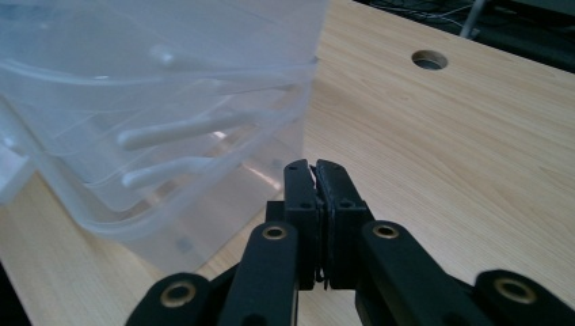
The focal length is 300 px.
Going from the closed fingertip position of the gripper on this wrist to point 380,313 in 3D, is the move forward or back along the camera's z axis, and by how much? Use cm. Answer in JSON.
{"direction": "back", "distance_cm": 5.0}

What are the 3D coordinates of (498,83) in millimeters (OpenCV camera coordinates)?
(274, -103, 379)

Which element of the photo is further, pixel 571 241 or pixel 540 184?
pixel 540 184

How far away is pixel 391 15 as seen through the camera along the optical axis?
0.497m

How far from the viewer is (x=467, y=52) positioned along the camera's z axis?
0.423m

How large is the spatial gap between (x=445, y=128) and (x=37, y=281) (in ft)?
1.390

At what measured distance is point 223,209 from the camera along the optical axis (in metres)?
0.280

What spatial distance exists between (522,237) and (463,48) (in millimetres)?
296

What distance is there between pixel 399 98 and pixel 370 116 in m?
0.051

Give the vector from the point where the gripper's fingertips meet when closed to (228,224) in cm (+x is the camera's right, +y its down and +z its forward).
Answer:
(-6.2, 5.0, 15.7)

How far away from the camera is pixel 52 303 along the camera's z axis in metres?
0.235

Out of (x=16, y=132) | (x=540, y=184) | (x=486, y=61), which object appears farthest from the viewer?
(x=486, y=61)

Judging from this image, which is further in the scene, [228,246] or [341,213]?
[228,246]

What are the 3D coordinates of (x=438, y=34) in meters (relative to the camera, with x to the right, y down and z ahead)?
(0.235, -0.198, 0.454)

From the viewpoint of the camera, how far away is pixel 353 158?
1.027 ft

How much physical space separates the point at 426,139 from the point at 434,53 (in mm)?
179

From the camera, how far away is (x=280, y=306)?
49mm

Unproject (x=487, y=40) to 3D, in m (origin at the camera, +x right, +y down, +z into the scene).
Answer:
(1.061, -0.648, 1.547)

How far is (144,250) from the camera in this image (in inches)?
10.17

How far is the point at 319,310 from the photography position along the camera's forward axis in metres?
0.224

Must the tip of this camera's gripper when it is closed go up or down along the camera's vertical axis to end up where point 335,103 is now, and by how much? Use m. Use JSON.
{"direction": "up", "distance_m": 0.079}

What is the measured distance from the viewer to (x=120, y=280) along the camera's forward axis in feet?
0.799

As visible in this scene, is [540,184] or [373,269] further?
[540,184]

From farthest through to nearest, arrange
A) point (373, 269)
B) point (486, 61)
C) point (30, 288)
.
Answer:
point (486, 61)
point (30, 288)
point (373, 269)

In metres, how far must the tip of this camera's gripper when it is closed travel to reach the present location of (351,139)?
0.228

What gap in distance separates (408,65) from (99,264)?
42.8 centimetres

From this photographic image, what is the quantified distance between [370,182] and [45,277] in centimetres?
30.2
